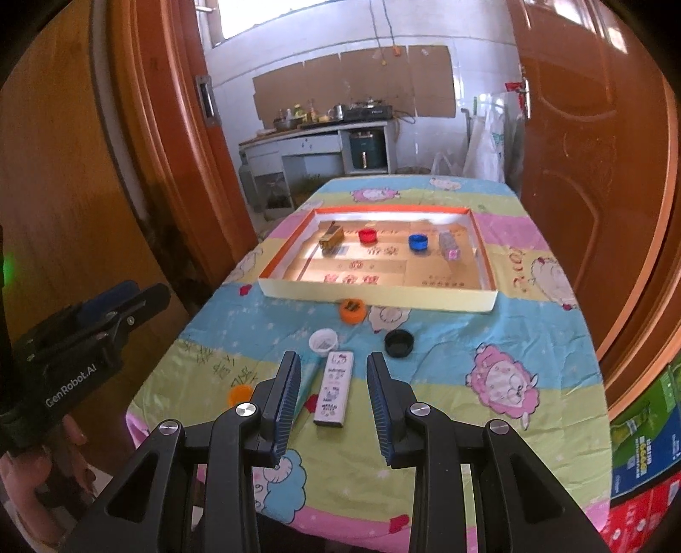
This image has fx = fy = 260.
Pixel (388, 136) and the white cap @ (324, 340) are 1748 mm apart.
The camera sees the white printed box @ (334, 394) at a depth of 222 mm.
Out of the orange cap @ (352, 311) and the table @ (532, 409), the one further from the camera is the orange cap.
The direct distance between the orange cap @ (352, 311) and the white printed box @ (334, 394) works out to 106 mm.
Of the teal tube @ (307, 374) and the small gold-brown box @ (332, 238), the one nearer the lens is the teal tube.
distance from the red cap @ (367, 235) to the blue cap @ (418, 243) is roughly 86 mm
